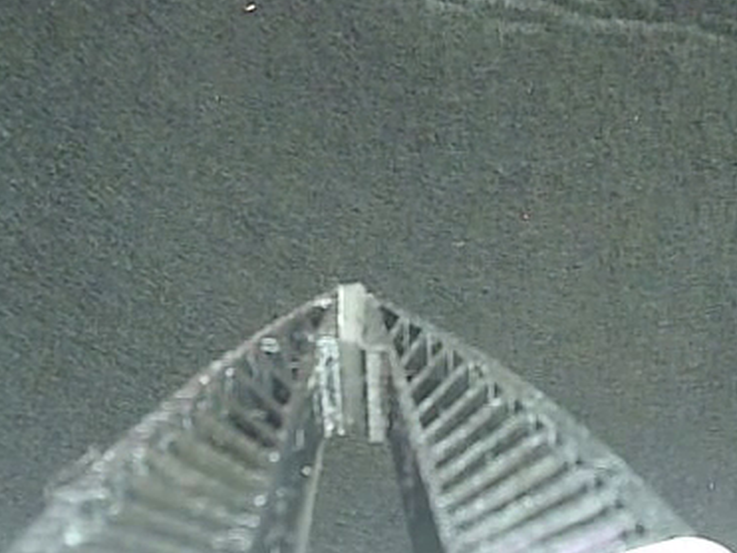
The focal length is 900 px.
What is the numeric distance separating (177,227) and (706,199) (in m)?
0.171

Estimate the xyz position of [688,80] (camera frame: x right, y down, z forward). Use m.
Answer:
(0.099, -0.060, 0.269)

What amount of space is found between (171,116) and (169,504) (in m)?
0.225

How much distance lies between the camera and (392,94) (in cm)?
28.7

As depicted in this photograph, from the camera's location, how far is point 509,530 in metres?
0.089

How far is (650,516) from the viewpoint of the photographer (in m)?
0.089

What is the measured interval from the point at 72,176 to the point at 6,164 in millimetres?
24

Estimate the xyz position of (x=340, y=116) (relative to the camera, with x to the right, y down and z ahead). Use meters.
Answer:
(-0.009, -0.052, 0.291)

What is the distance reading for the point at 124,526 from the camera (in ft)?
0.302

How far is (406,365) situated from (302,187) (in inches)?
7.21

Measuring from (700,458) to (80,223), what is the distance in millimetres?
215

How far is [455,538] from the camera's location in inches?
3.50

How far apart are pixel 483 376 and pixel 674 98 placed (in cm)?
18.9

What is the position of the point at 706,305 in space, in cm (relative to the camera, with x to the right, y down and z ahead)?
(10.5, 0.9, 27.7)

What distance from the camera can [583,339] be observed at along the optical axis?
0.286 metres

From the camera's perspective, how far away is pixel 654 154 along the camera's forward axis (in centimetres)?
27.4

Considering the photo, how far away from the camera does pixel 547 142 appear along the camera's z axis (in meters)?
0.280

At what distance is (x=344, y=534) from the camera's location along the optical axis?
0.310 metres
